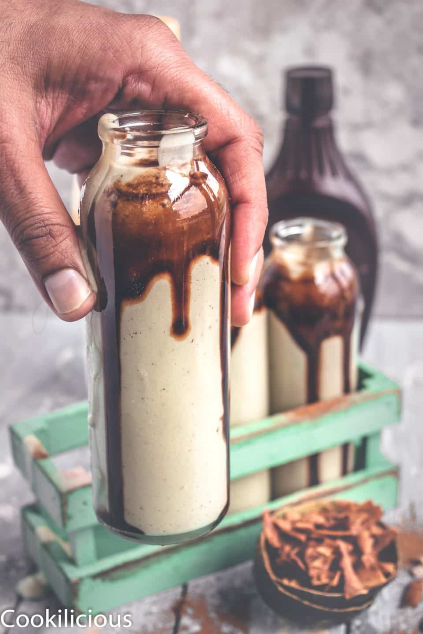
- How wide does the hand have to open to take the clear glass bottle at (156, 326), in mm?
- 55 mm
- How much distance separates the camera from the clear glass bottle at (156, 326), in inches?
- 19.2 in
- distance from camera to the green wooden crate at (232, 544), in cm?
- 65.2 cm
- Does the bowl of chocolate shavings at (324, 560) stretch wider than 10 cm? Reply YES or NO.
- NO
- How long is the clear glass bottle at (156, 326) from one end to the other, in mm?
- 170 mm
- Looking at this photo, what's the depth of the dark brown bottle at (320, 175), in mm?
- 764 mm
